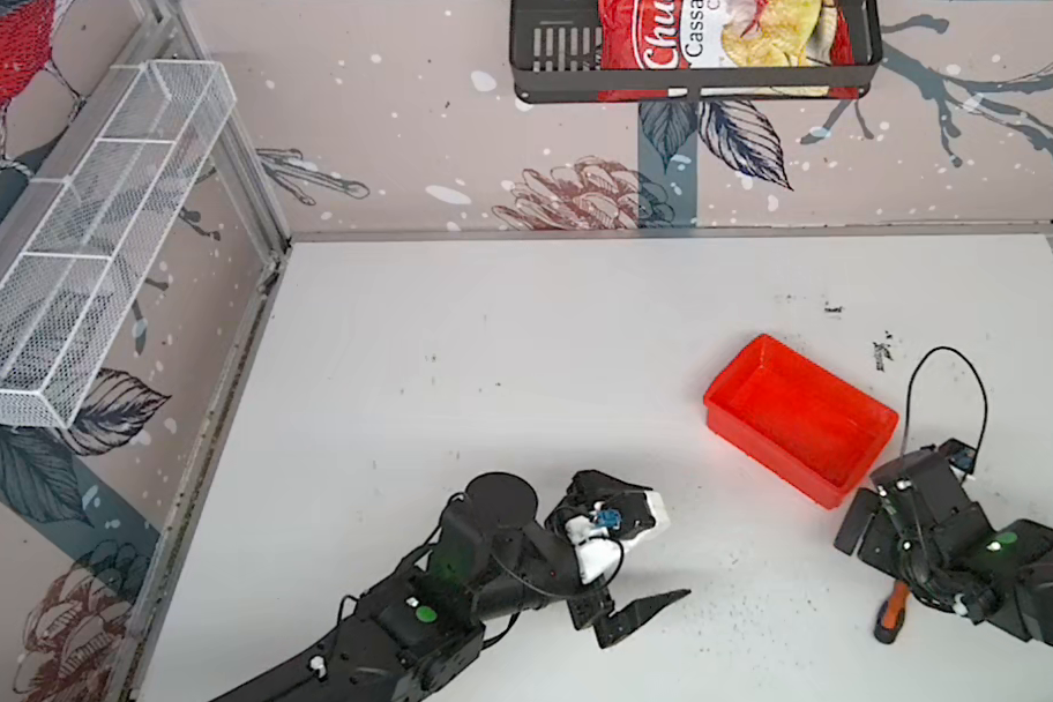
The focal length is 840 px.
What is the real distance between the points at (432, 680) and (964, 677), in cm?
55.3
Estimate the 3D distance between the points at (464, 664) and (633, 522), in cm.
16.4
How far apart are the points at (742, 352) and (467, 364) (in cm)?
35.7
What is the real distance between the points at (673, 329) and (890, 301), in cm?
30.6
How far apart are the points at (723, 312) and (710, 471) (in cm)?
23.3
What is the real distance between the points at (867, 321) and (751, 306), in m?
0.157
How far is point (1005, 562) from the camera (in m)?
0.626
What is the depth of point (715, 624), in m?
0.869
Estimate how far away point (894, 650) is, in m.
0.848
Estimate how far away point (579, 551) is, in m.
0.695
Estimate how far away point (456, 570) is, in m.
0.622
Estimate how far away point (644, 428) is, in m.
1.026
